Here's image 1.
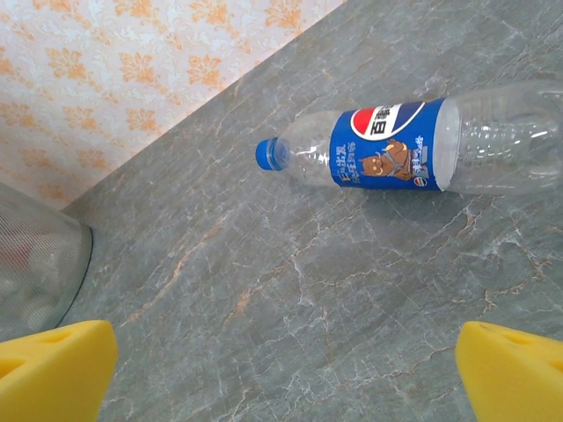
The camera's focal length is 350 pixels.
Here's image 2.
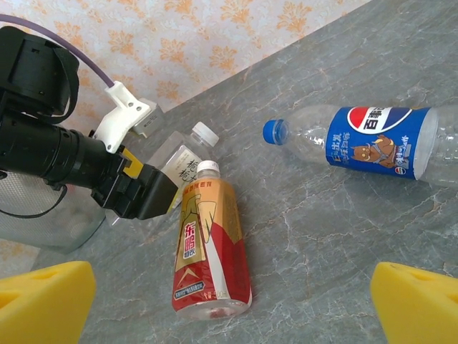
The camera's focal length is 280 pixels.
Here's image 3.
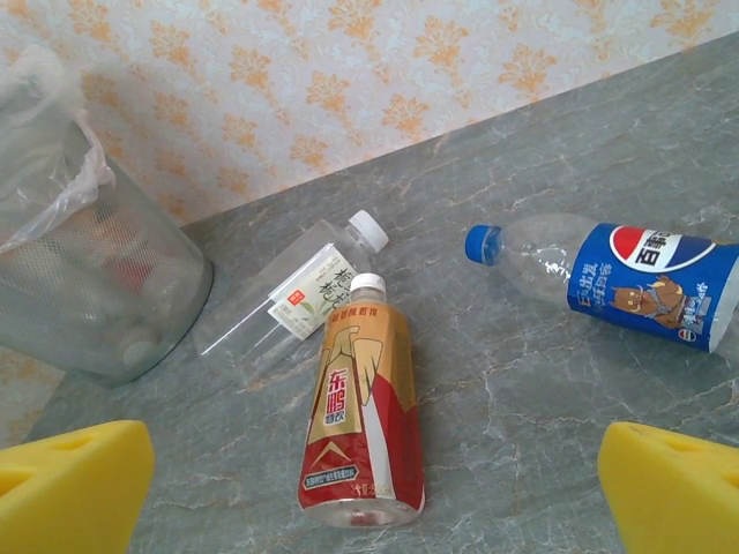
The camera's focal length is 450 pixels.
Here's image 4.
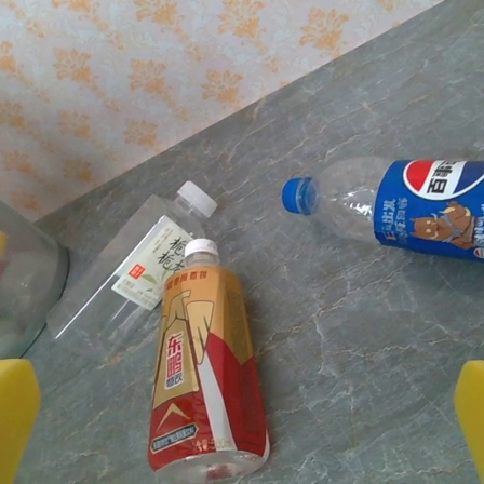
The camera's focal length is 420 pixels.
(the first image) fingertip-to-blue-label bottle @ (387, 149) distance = 17 cm
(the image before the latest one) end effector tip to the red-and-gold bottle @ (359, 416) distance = 18 cm
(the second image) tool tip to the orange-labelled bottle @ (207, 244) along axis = 14 cm
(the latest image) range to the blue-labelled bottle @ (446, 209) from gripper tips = 20 cm
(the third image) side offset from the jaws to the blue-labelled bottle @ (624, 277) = 14 cm right
